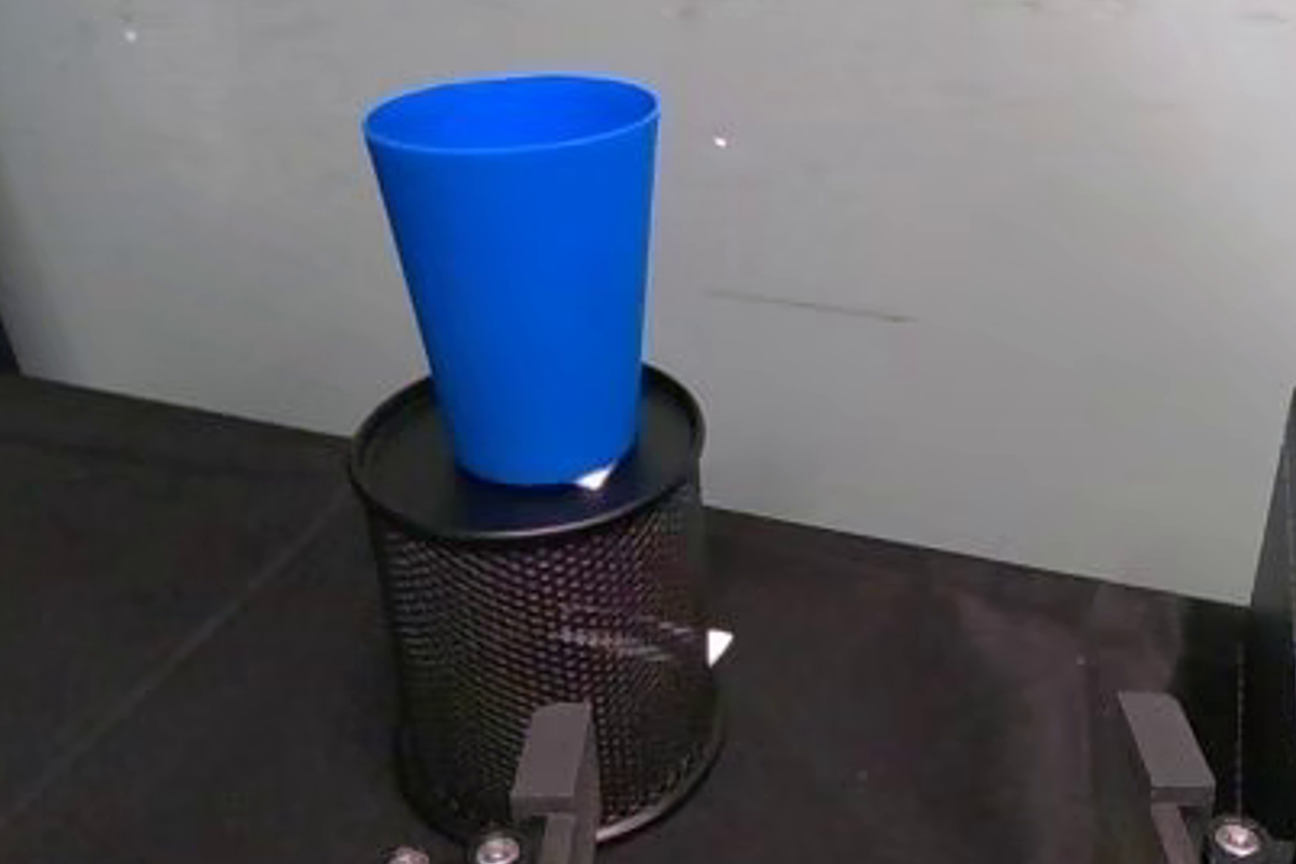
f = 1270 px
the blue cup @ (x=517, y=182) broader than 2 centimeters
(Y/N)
Y

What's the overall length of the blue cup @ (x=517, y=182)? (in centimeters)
about 9.5 centimeters

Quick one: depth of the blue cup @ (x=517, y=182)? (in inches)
about 9.8 inches

